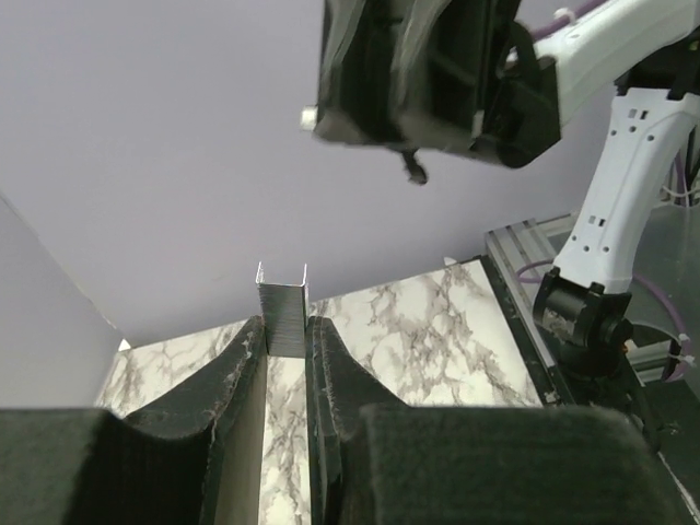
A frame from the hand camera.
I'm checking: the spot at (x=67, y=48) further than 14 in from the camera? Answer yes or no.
Yes

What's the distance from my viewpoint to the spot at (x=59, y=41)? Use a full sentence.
From the lens, the spot at (x=59, y=41) is about 24.3 in away.

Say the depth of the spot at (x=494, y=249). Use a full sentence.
The z-distance from the camera to the spot at (x=494, y=249) is 32.3 in.

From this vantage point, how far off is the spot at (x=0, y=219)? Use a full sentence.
The distance from the camera to the spot at (x=0, y=219) is 28.6 in.

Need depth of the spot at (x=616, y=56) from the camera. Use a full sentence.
From the lens, the spot at (x=616, y=56) is about 14.5 in away.

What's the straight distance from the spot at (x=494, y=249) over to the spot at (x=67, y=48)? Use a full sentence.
distance from the spot at (x=494, y=249) to the spot at (x=67, y=48) is roughly 28.3 in

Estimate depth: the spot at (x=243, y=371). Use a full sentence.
Along the camera's viewing axis, the spot at (x=243, y=371) is 3.8 in out.

